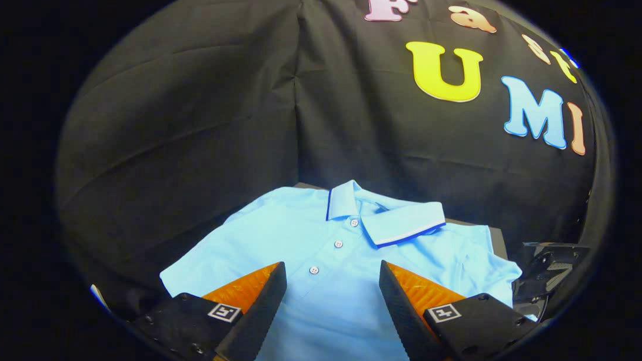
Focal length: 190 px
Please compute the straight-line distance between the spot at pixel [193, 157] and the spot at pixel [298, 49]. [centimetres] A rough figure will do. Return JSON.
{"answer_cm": 66}
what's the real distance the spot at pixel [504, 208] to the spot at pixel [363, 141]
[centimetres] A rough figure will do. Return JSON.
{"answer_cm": 73}
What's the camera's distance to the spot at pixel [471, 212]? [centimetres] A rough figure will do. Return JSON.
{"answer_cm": 64}
